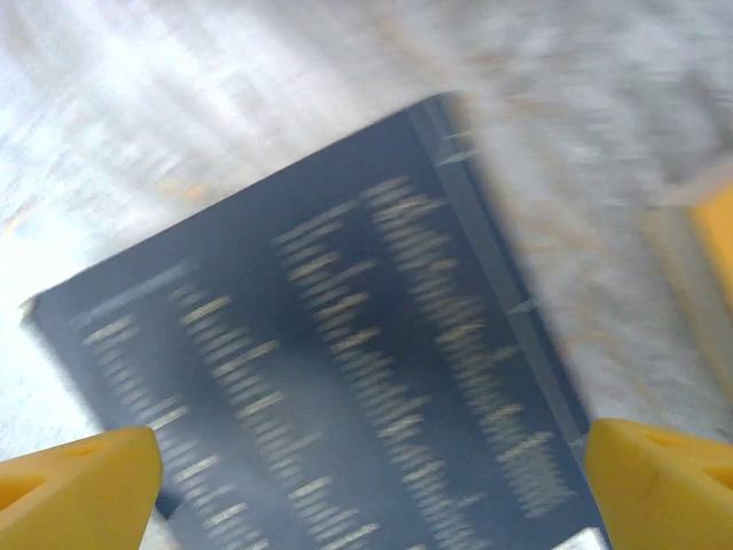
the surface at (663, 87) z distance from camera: 13.6 centimetres.
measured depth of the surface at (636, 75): 13.5 centimetres.
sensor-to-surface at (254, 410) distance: 13.1 centimetres.
